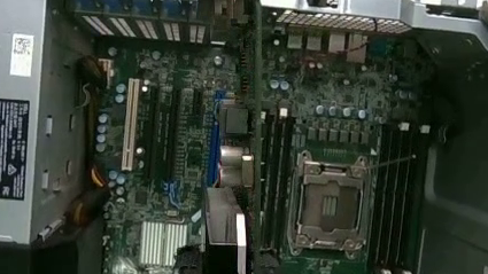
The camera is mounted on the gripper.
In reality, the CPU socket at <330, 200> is 0.07 metres wide.
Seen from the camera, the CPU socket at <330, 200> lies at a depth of 0.44 metres.
